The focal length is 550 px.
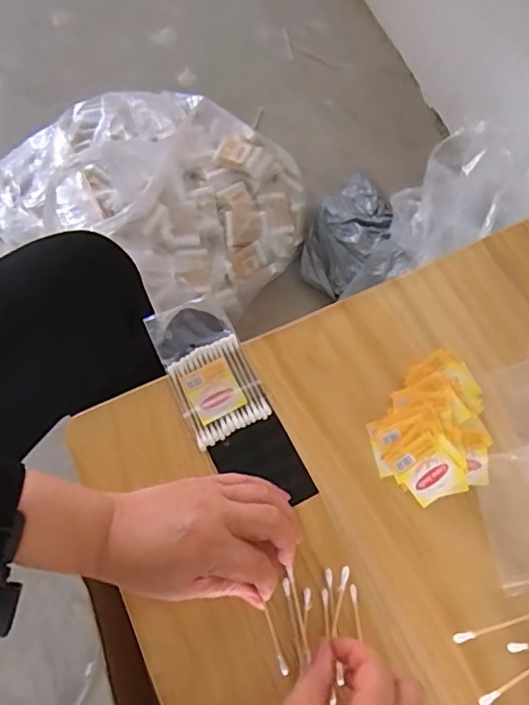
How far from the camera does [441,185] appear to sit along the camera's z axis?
34.73 inches

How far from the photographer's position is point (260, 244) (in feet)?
3.092

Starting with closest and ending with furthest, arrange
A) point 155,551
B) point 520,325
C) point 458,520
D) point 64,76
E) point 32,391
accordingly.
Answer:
point 155,551, point 458,520, point 520,325, point 32,391, point 64,76

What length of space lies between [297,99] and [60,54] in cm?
57.4

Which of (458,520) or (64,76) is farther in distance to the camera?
(64,76)

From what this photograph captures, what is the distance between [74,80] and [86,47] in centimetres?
7.9

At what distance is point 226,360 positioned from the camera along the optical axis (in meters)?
0.444

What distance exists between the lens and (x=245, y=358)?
0.448 meters

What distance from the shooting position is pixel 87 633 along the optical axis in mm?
837

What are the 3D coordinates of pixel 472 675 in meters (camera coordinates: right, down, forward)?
(0.146, 0.226, 0.384)

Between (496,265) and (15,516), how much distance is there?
0.420 meters

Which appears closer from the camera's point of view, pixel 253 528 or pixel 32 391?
pixel 253 528

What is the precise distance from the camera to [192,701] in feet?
1.232

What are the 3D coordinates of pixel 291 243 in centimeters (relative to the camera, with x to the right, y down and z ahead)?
(4.9, -19.9, 99.0)

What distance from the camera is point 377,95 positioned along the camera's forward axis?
115.7 cm

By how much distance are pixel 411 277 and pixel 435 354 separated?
0.072 metres

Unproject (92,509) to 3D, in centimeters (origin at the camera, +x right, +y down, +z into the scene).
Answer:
(-11.2, 10.2, 35.8)

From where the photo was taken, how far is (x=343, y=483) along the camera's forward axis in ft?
1.381

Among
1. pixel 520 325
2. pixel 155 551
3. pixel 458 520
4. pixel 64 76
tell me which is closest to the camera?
pixel 155 551

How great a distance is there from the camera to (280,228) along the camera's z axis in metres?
0.969

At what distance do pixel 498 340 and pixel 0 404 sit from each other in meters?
0.443

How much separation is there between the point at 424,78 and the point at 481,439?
1.039 metres

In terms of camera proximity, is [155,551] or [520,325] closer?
[155,551]
